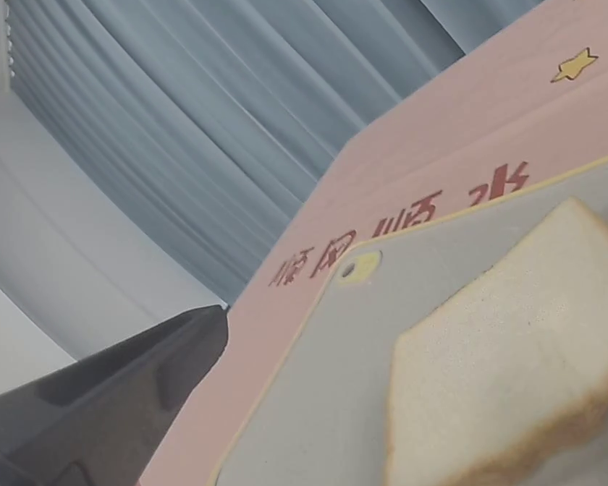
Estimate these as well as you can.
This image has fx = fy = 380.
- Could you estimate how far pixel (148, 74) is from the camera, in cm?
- 165 cm
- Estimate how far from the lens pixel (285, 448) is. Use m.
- 0.19 m
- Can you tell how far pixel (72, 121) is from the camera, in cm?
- 254 cm
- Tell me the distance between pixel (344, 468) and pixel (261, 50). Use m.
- 1.33 m
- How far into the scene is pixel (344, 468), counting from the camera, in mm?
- 152 mm
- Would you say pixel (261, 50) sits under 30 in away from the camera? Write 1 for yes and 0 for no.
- 0
